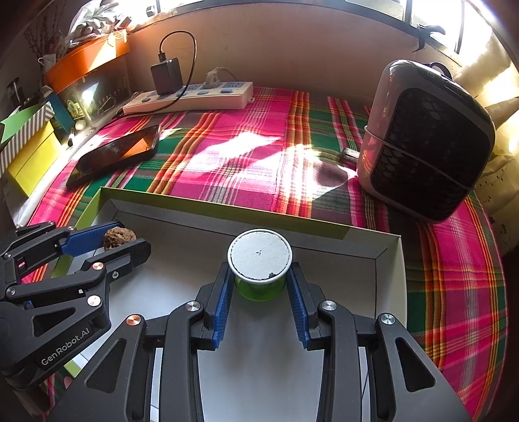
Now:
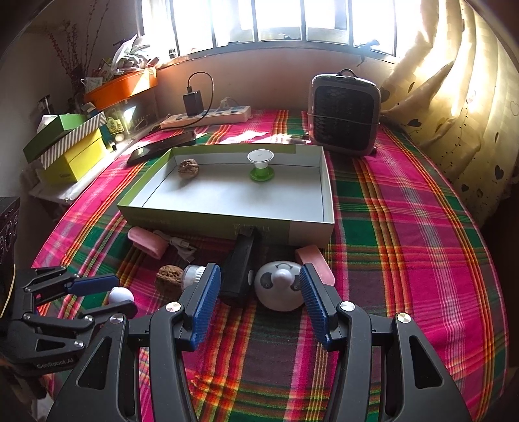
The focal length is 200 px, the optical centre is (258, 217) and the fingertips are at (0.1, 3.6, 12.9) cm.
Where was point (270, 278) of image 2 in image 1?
out of view
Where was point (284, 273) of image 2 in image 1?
out of view
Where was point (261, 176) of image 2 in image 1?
[260, 291]
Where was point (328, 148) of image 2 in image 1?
[388, 202]
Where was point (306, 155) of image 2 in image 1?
[362, 243]
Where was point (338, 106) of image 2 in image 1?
[431, 137]
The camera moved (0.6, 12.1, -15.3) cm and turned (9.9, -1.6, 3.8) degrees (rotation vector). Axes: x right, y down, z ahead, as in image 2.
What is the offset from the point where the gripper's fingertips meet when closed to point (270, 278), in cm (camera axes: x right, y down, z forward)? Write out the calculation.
Same point in image 1: out of view, so can't triangulate
Depth ≈ 14.6 cm
Right of the camera = (x - centre x) * depth / focal length = (270 - 258) * 14.6 / 200 = 0.9 cm
Down from the camera = (y - centre y) * depth / focal length = (278 - 217) * 14.6 / 200 = 4.5 cm
Offset = (right, down, depth) - fingertips = (0.9, 4.5, 14.6) - (0.1, 3.6, 12.9) = (0.8, 0.9, 1.7) cm
Is that point where the fingertips would close? maybe
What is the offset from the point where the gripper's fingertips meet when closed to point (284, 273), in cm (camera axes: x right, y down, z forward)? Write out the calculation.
Same point in image 1: out of view, so can't triangulate
Depth ≈ 14.4 cm
Right of the camera = (x - centre x) * depth / focal length = (284 - 258) * 14.4 / 200 = 1.9 cm
Down from the camera = (y - centre y) * depth / focal length = (273 - 217) * 14.4 / 200 = 4.0 cm
Offset = (right, down, depth) - fingertips = (1.9, 4.0, 14.4) - (0.1, 3.6, 12.9) = (1.8, 0.4, 1.5) cm
Is that point where the fingertips would close? maybe
